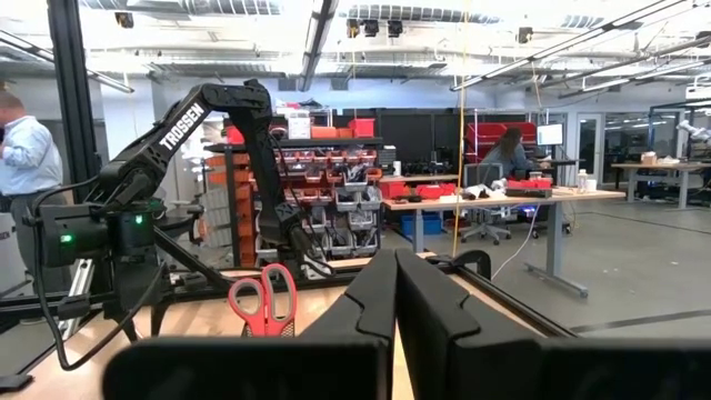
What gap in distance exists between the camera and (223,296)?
0.708m

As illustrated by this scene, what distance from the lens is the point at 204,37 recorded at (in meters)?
4.062

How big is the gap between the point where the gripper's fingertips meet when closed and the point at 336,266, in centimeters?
71.7

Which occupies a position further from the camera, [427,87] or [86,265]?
[427,87]

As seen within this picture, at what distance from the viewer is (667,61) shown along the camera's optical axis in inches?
191.19

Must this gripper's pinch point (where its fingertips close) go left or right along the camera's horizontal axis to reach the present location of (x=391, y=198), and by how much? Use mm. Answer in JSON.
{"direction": "right", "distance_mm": 230}

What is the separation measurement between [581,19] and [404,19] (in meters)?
1.864

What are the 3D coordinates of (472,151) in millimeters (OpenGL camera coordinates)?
(1471, 633, -4577)

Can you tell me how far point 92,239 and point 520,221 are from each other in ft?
13.540

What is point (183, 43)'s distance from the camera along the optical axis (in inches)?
157.35

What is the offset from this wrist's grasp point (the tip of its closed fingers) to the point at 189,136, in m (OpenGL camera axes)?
(-0.271, 0.120, -0.448)

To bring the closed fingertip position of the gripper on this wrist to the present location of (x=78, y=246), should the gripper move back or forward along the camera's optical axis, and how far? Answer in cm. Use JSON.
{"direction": "forward", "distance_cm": 33.4}

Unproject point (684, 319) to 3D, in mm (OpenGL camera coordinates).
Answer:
(2061, -741, -2244)

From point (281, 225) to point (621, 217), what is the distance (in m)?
5.630

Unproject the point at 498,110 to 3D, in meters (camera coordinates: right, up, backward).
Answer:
(1.986, 1.278, -5.048)

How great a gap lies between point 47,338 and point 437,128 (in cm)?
450.7

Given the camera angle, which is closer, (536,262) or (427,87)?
(536,262)

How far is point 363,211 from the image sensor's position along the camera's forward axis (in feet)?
7.526

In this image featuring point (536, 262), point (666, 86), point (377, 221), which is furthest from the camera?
point (666, 86)

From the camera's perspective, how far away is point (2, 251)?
8.484 feet

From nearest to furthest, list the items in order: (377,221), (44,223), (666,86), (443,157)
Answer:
(44,223), (377,221), (443,157), (666,86)

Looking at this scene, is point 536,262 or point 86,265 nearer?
point 86,265

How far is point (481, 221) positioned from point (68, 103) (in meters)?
3.745

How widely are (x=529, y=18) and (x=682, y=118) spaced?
3.142 metres

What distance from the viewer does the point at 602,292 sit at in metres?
2.650

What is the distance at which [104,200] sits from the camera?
46.9cm

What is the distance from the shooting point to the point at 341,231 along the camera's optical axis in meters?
2.347
